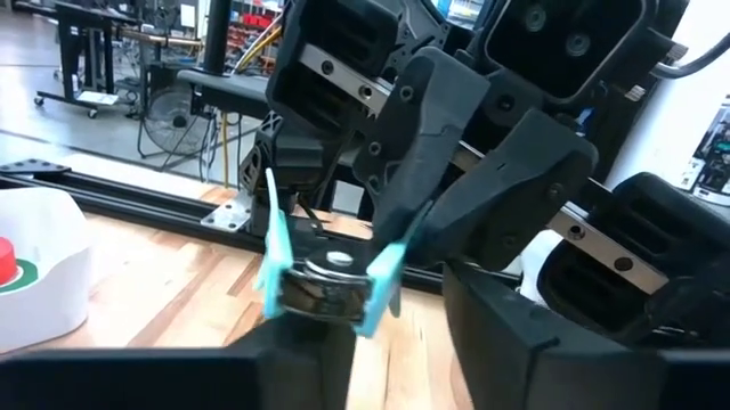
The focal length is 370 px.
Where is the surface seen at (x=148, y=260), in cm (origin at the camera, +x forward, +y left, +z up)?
(42.1, 25.2, -5.9)

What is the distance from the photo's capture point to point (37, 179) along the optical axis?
514 mm

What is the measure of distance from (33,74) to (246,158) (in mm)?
4901

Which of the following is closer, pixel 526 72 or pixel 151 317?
pixel 526 72

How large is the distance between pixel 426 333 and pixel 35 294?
0.352m

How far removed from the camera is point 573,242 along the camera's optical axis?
0.521 feet

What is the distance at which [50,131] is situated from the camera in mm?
2868

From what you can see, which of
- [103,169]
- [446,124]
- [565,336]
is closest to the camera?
[565,336]

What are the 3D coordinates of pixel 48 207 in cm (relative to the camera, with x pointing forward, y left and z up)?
(35.9, 31.4, 0.1)

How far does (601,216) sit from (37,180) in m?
0.662

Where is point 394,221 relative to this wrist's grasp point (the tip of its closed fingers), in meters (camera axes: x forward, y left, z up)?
(0.008, 0.002, 0.015)

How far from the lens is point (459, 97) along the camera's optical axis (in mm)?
131

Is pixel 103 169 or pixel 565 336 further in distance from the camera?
pixel 103 169

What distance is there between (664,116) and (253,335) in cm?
398.5

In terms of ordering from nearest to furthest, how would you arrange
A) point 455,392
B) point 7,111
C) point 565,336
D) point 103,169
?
point 565,336, point 455,392, point 103,169, point 7,111

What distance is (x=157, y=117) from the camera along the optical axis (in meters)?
3.040

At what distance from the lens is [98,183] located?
1.766 ft

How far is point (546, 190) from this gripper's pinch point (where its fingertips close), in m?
0.065

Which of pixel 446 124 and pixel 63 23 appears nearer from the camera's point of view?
pixel 446 124

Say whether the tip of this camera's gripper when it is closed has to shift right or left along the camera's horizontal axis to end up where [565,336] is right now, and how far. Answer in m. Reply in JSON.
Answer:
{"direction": "right", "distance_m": 0.023}

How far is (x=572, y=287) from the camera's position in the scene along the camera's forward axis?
0.545 feet

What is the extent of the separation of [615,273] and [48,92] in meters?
4.729

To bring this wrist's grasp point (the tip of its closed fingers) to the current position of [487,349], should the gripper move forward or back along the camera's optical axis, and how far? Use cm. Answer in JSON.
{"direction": "back", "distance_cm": 3.4}

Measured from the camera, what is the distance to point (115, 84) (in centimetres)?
371.7

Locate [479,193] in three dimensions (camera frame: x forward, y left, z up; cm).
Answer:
(12.5, -3.8, 0.5)

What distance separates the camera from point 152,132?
120.29 inches

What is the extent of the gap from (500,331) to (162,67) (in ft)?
13.479
